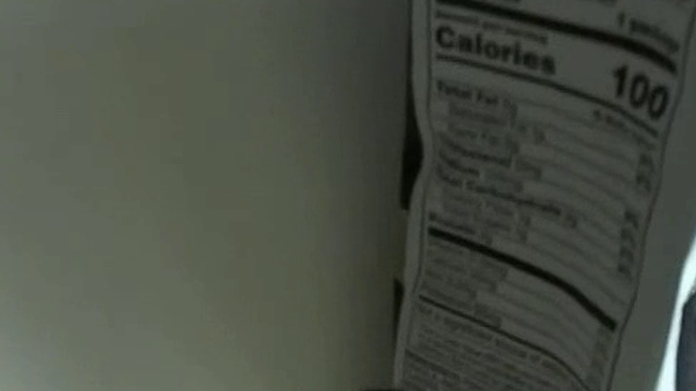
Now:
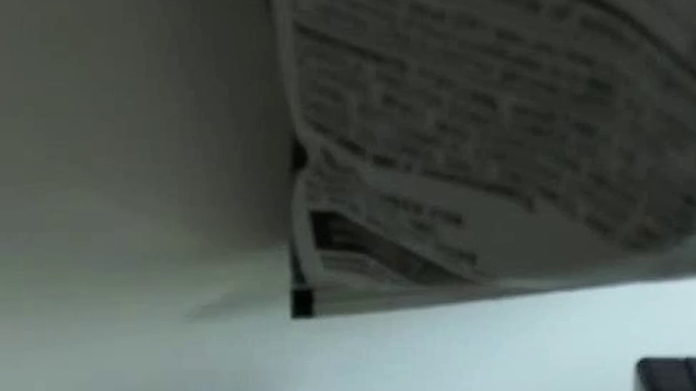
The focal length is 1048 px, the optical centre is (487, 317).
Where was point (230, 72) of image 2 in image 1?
[363, 376]
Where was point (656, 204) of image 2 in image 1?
out of view
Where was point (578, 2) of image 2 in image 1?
[541, 353]
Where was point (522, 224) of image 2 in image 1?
out of view
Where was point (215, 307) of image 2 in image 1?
out of view
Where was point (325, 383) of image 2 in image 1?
out of view
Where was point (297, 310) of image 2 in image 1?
out of view
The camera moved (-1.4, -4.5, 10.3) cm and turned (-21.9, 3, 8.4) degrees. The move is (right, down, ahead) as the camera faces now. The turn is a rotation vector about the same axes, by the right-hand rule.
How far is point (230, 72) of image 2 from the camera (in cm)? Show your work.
In image 1: (363, 376)
Lens distortion: small
Corrected for the turn = (363, 376) rotated by (21.9, -3, -8.4) degrees = (279, -13)
Parallax in y = -13 - 72 = -85 px
Pixels from centre = -13 - 317 = -330 px
Depth = (focal length * move down - pixels from centre * move ahead) / parallax = (1048 * (-4.5) - (-330) * 10.3) / (-85) = (-4716 - (-3399)) / (-85) = -1317 / (-85) = 15.5 cm
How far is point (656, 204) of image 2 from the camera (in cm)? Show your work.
In image 1: out of view, so can't triangulate
Depth: about 11.4 cm
